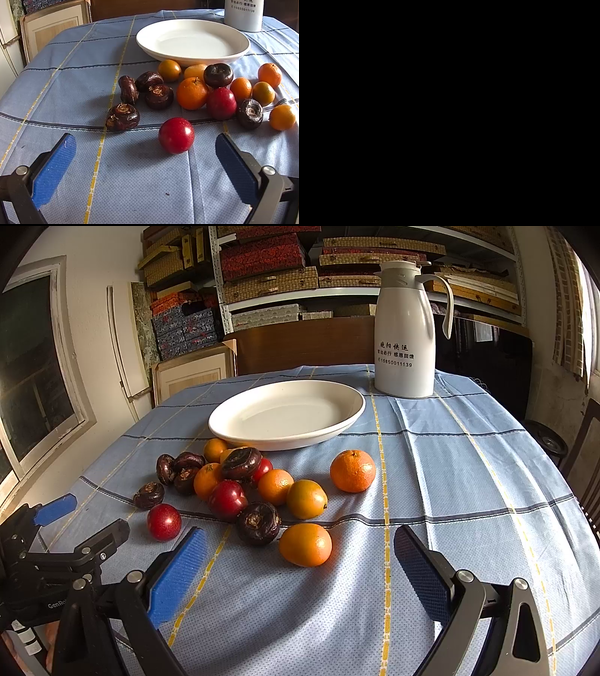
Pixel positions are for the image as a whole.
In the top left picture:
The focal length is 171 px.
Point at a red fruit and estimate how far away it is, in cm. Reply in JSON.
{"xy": [176, 135], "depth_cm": 16.3}
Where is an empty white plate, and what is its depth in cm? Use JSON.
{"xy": [192, 41], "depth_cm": 39.5}
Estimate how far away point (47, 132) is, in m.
0.218
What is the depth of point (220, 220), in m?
0.109
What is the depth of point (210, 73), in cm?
21.8
